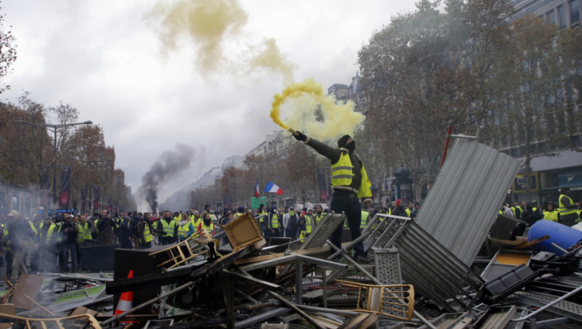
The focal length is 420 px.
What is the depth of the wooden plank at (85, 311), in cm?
494.5
